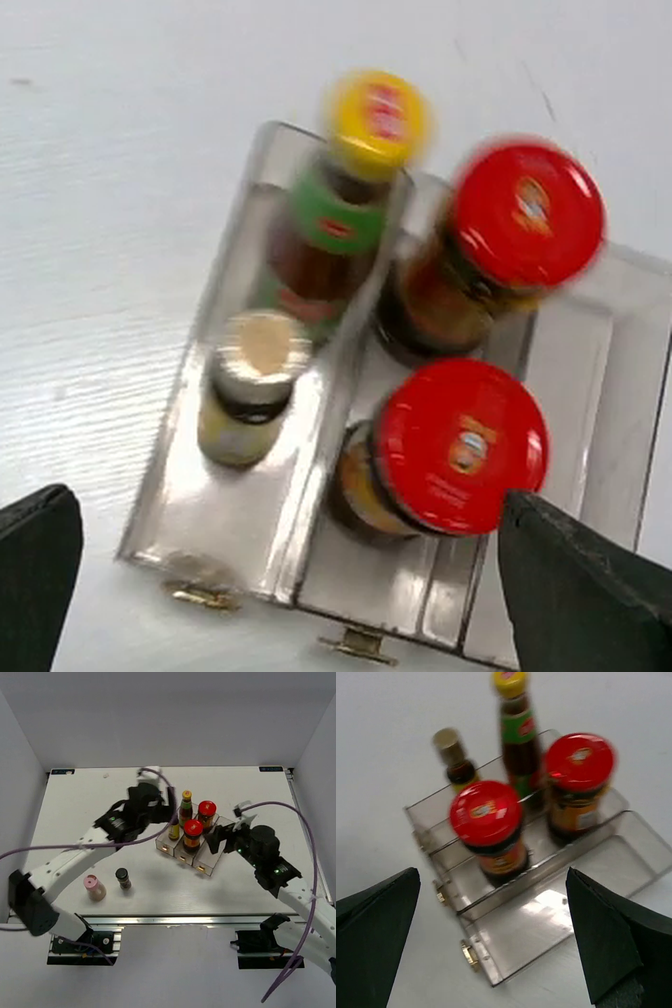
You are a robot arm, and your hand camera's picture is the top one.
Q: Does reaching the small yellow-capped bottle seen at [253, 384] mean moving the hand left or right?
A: Left
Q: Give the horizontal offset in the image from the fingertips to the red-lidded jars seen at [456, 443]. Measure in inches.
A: 2.3 in right
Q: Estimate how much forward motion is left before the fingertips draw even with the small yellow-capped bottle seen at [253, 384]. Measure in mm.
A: 89 mm
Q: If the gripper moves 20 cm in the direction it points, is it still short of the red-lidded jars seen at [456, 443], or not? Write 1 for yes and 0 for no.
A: 0
